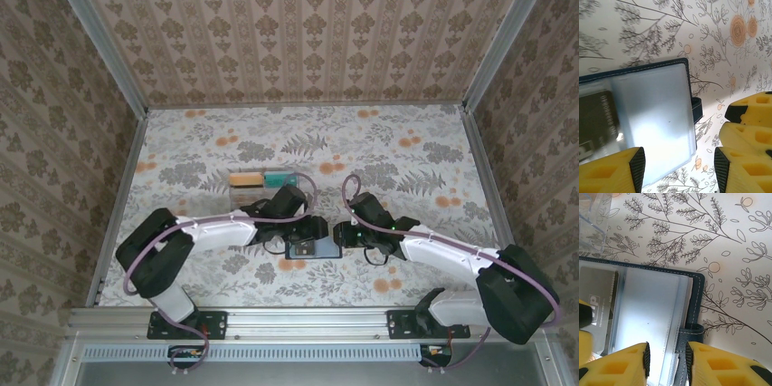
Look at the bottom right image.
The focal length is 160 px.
Along the camera's viewing axis, the black card near 600,293 is 0.155 meters out.
The distance from the camera to the spot at pixel 696,201 comes out to 0.136 meters.
The spot at pixel 618,294 sits 0.148 meters from the camera.
